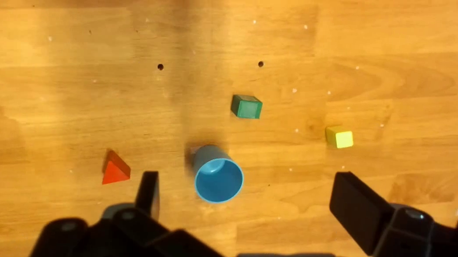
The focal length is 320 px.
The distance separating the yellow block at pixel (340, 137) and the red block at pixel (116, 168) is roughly 39.9 centimeters.
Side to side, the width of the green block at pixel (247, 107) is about 3.8 centimeters.
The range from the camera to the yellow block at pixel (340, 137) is 58.0 centimeters.
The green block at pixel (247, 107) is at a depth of 52.6 centimeters.
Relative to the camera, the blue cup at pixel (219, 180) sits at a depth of 58.6 centimeters.
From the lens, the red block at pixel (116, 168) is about 53.8 centimeters away.
